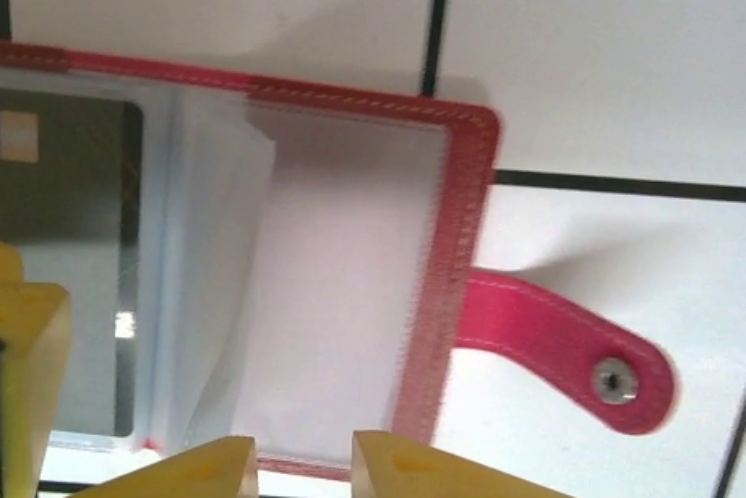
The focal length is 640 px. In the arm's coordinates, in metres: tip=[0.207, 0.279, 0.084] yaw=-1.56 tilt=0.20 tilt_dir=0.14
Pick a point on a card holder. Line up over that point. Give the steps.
Card holder: pixel (300, 296)
Going straight down, the gripper lands at: (309, 292)
Offset right in the image ≈ -0.003 m
Offset up in the image ≈ -0.001 m
Image right, in the arm's axes = (cos(yaw), sin(yaw)) = (cos(-1.56), sin(-1.56)) = (0.011, -1.000)
Image up, in the arm's axes = (-sin(yaw), cos(yaw)) = (1.000, 0.011)
Move = offset right × image right + offset up × image up = -0.003 × (0.011, -1.000) + (-0.001) × (1.000, 0.011) = (-0.001, 0.003) m
Goal = tip + move = (0.207, 0.279) + (-0.001, 0.003) = (0.206, 0.282) m
Length of the move = √((-0.001)² + 0.003²) = 0.003 m
Lined up to begin with (within 0.02 m)? 0.003 < 0.02, so yes
